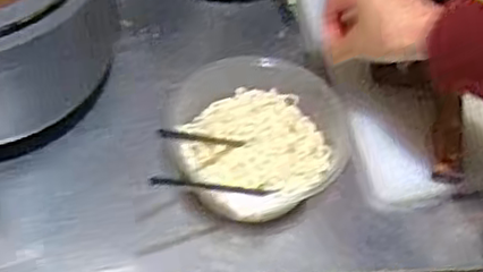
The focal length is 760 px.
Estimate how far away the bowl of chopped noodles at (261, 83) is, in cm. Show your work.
Edges: (171, 150), (350, 150)
True span: about 17.3 cm
Apparent span = 350 - 171 = 179 px
Depth = focal length * true span / apparent span = 760 * 17.3 / 179 = 73.5 cm
